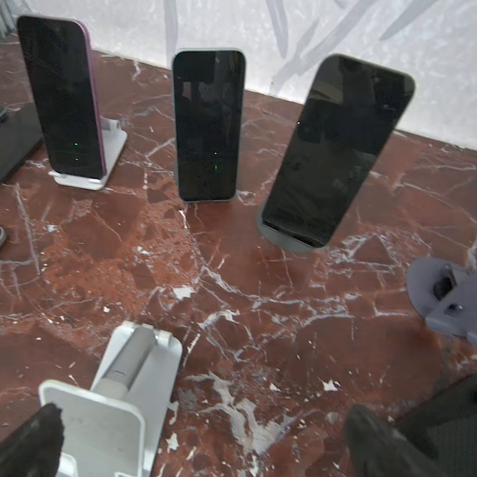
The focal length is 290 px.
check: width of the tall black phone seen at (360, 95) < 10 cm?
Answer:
yes
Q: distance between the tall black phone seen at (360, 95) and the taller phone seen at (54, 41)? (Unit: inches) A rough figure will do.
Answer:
about 11 in
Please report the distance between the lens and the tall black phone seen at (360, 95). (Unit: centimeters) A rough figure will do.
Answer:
about 22 cm
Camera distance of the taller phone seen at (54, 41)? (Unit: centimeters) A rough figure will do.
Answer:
about 27 cm
